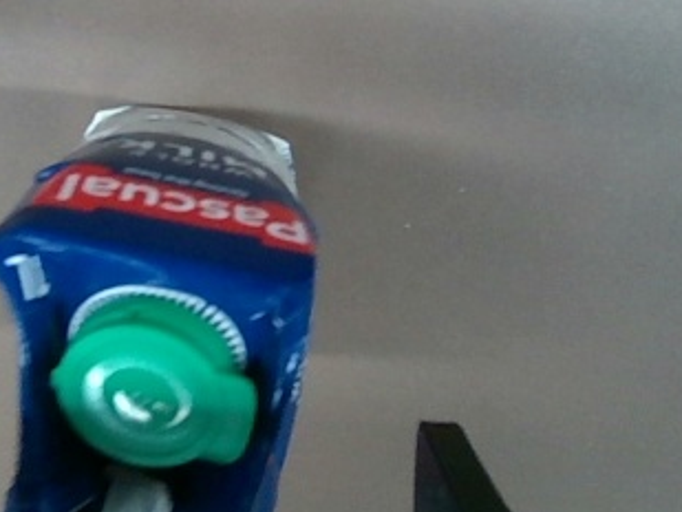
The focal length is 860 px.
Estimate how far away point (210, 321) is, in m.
0.15
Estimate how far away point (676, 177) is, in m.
0.34
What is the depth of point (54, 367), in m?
0.15
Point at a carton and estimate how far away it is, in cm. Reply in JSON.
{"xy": [166, 272], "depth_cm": 15.1}
